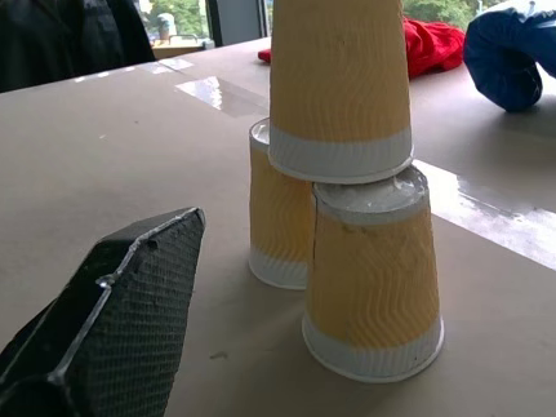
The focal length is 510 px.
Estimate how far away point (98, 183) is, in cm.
40.5
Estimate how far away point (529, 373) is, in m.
0.216
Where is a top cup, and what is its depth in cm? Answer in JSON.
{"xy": [341, 125], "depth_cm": 19.3}
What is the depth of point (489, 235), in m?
0.311
